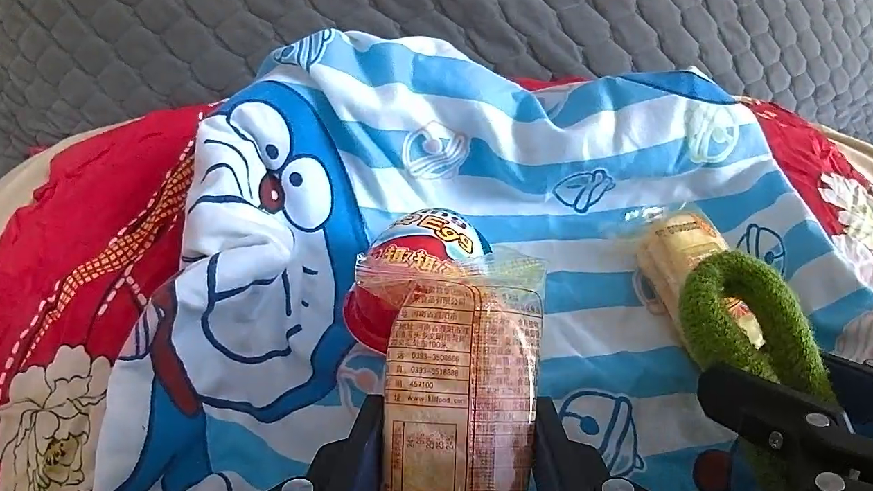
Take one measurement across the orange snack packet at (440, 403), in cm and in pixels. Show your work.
Real size: about 3.7 cm
Opposite edges: (384, 402), (534, 406)
Size in pixels = sqrt((534 - 384)^2 + (406 - 402)^2) = 150 px
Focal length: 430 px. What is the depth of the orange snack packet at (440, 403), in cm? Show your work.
Depth = focal length * real size / size in pixels = 430 * 3.7 / 150 = 10.6 cm
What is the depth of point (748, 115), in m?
0.184
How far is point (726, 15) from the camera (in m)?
0.384
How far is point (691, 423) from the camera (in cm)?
14.3
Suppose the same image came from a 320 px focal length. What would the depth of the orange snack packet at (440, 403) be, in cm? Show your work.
Depth = focal length * real size / size in pixels = 320 * 3.7 / 150 = 7.9 cm
